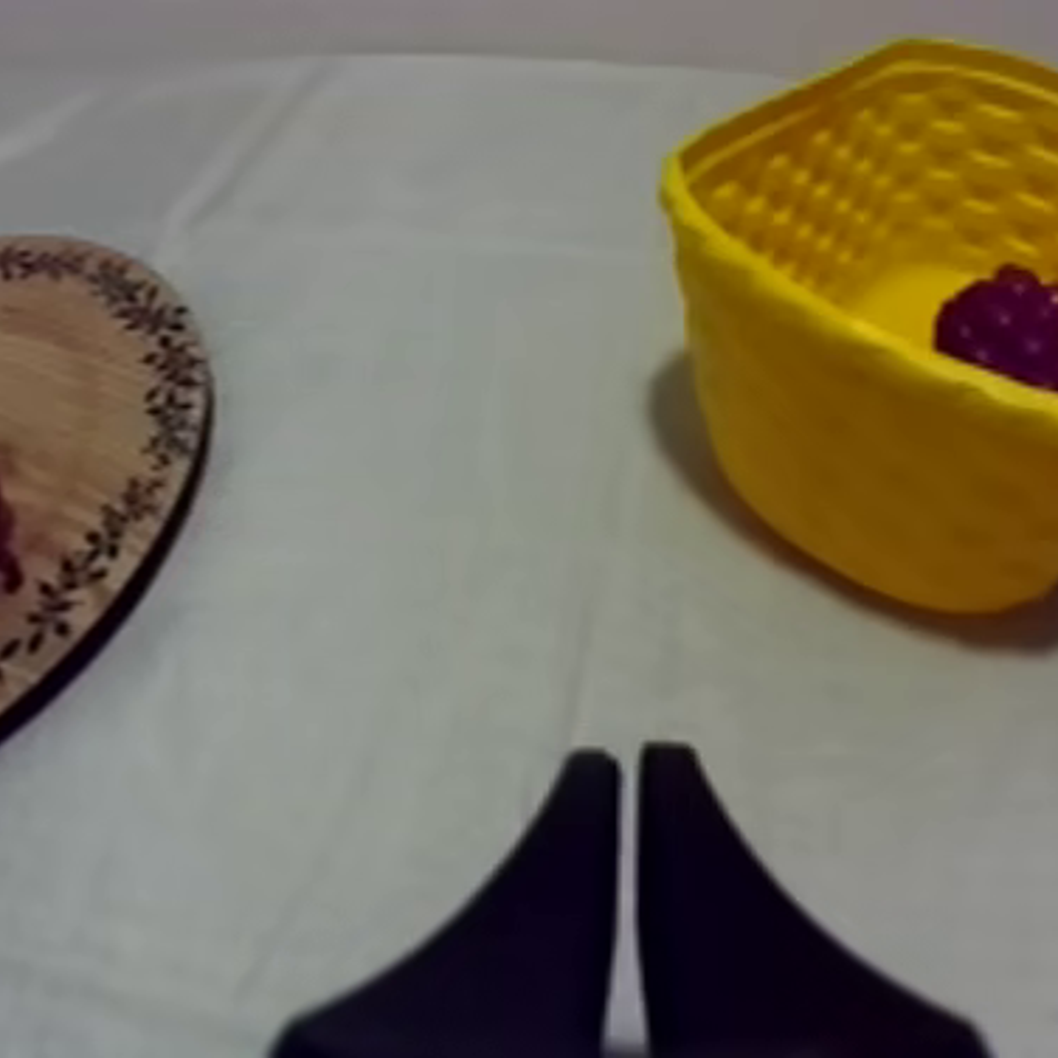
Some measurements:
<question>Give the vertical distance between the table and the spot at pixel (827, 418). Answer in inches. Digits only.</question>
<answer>2.8</answer>
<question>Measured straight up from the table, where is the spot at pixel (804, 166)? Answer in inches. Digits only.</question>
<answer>2.9</answer>
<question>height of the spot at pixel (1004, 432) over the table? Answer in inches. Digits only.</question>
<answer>3.7</answer>
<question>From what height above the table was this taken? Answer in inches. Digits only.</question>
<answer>10.4</answer>
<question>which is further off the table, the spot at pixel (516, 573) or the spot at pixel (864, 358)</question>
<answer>spot at pixel (864, 358)</answer>
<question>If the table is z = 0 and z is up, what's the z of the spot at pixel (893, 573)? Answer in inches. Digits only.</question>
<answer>0.8</answer>
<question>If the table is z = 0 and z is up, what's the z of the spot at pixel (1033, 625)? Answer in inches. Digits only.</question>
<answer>0.0</answer>
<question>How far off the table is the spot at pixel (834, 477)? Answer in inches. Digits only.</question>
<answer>2.0</answer>
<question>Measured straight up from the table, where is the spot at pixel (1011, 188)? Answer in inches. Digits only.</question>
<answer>2.0</answer>
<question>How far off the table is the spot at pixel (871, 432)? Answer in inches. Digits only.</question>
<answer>2.9</answer>
